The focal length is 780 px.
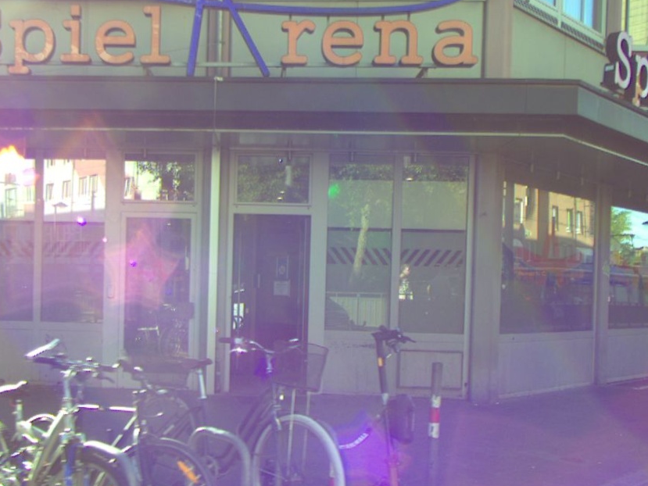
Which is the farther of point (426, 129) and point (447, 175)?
point (447, 175)

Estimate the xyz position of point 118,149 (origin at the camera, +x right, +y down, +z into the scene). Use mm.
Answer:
(-2585, -1140, 9560)

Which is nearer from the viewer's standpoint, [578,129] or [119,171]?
[578,129]

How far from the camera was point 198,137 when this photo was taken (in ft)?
30.9

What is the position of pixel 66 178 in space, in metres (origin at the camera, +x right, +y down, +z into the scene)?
(-3.25, -0.80, 9.50)

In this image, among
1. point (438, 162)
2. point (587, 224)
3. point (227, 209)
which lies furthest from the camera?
point (587, 224)

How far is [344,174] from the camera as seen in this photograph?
988 cm

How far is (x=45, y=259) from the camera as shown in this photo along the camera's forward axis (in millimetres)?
9409

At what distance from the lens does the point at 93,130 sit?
28.7 feet

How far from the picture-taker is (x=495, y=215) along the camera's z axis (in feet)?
32.6

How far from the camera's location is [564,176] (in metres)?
12.4

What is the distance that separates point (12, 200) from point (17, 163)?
1419mm

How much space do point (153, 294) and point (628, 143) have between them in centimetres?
635

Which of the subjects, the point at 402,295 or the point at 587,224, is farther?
the point at 587,224

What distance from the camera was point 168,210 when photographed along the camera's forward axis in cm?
962

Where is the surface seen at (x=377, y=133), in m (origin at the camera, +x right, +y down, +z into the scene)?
(0.56, -1.19, 9.12)

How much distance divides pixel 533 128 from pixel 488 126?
469 millimetres

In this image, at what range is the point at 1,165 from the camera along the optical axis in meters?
10.8

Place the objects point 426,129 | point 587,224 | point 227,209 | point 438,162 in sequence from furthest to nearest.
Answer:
point 587,224
point 438,162
point 227,209
point 426,129

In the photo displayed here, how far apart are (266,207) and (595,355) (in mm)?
5656

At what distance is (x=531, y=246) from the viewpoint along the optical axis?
35.3 feet

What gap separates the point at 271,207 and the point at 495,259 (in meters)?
2.77

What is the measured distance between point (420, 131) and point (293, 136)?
1446 millimetres
